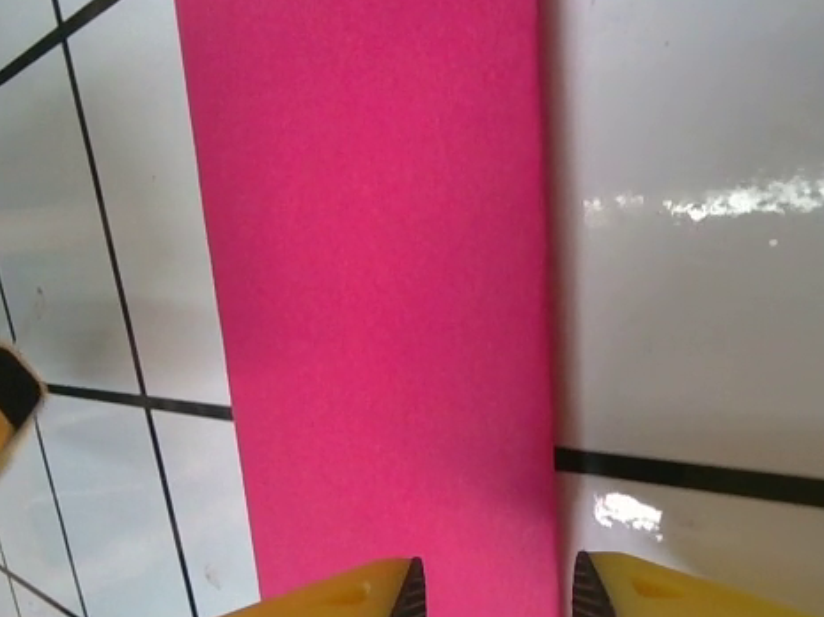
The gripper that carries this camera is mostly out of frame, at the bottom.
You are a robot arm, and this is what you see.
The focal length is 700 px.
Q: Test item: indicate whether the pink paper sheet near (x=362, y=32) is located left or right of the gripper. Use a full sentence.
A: From the hand's current position, the pink paper sheet is to the left.
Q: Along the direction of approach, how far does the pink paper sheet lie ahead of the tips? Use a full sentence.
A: Counting only the direction the gripper points, the pink paper sheet is ahead of the jaw tips by 5.5 centimetres.
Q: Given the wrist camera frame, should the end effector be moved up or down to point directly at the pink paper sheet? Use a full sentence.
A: In the wrist camera image, pointing straight at the pink paper sheet requires the gripper to move up.
